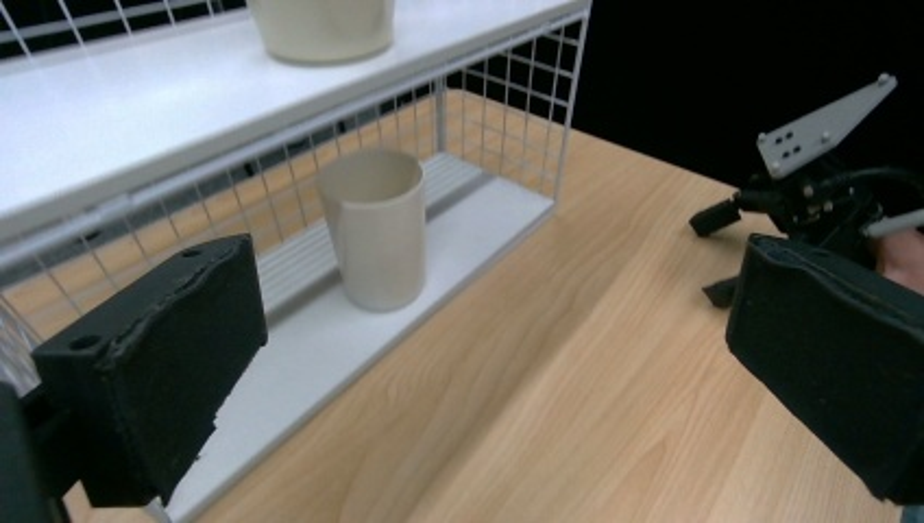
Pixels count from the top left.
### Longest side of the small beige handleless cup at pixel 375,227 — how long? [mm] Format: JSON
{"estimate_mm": 117}

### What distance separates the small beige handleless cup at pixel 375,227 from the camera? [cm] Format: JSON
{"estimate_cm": 30.2}

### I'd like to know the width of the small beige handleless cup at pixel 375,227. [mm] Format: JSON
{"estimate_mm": 67}

